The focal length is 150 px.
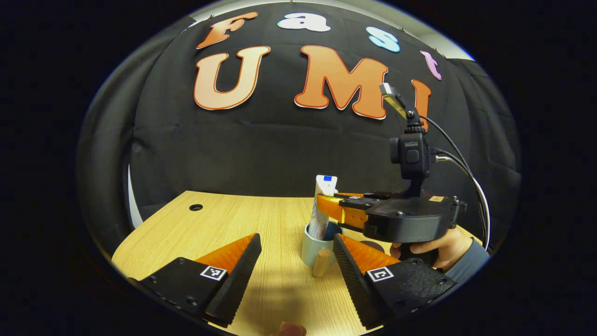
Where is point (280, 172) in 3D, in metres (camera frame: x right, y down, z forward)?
(-0.066, 0.002, 0.571)

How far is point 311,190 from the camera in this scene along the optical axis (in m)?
0.62

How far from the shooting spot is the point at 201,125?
46.5 centimetres

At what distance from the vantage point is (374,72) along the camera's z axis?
0.42 metres

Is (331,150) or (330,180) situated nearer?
(330,180)

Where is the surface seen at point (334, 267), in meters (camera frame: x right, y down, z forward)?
(0.085, 0.251, 0.271)

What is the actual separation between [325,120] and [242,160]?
1.154ft

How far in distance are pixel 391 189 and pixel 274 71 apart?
0.81m

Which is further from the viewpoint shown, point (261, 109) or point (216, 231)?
point (261, 109)

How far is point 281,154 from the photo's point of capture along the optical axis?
542 mm

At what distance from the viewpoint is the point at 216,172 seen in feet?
1.79

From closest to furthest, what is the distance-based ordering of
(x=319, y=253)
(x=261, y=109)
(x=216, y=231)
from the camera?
(x=319, y=253) < (x=216, y=231) < (x=261, y=109)

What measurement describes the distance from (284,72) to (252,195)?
562 millimetres

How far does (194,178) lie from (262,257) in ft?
1.61

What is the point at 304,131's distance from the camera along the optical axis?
516 millimetres

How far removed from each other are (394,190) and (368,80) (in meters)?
0.62

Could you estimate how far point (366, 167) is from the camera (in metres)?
0.60

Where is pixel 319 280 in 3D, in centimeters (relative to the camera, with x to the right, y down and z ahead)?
(4.7, 26.2, 23.6)

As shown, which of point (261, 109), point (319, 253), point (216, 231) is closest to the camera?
point (319, 253)

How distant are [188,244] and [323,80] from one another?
28.76 inches

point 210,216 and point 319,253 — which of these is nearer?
point 319,253

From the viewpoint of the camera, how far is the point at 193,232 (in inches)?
13.06

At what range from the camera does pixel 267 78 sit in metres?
0.42
